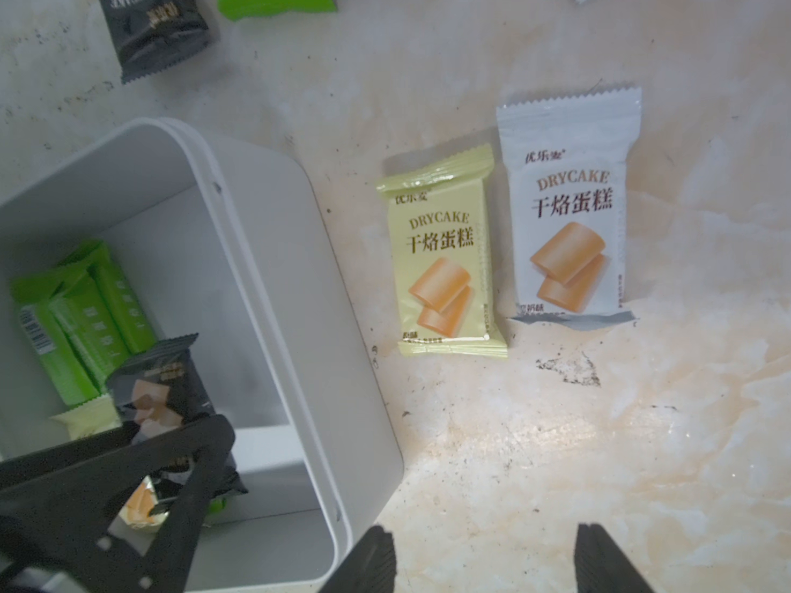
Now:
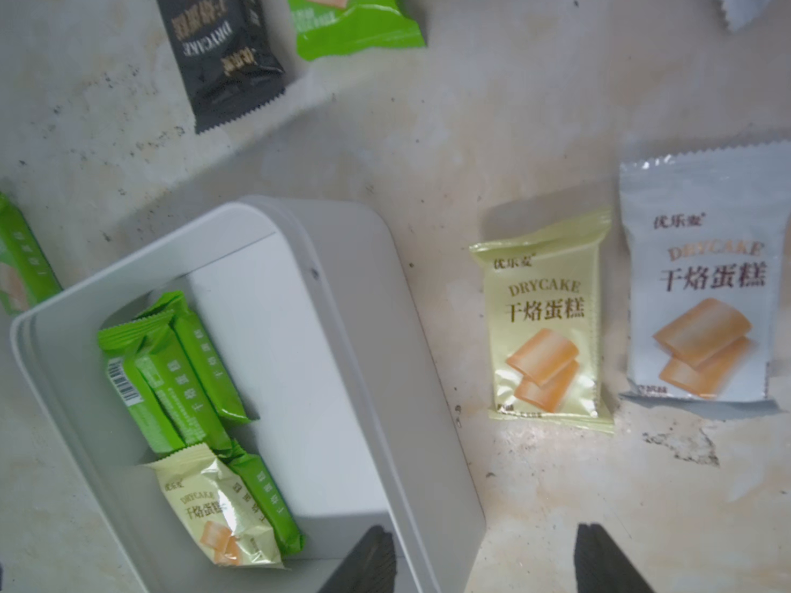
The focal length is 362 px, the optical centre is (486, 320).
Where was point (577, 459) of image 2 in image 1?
[481, 390]
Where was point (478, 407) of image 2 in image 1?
[392, 346]
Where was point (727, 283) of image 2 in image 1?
[585, 208]
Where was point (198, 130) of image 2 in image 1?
[124, 81]
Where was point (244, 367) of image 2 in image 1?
[167, 319]
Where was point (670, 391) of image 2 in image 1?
[545, 307]
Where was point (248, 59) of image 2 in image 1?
[172, 13]
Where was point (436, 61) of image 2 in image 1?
[347, 23]
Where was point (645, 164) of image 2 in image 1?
[516, 108]
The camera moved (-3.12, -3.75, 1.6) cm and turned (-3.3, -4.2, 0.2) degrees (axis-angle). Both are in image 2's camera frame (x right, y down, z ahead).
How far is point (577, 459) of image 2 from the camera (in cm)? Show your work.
In image 1: (481, 390)
Lens distortion: small, but non-square pixels can throw off triangulation
Depth ≈ 16.8 cm
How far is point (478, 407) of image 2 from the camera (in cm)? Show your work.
In image 1: (392, 346)
Lens distortion: small
With the camera's turn undone = (392, 346) rotated by (3.3, 4.2, -0.2) degrees = (420, 325)
Disparity in y = 325 - 407 = -82 px
Pixels from centre = 325 - 320 = 5 px
Depth = (focal length × move down - pixels from centre × move ahead) / disparity = (362 × (-3.75) - 5 × 1.6) / (-82) = (-1357.5 - 8) / (-82) = -1365.5 / (-82) = 16.7 cm
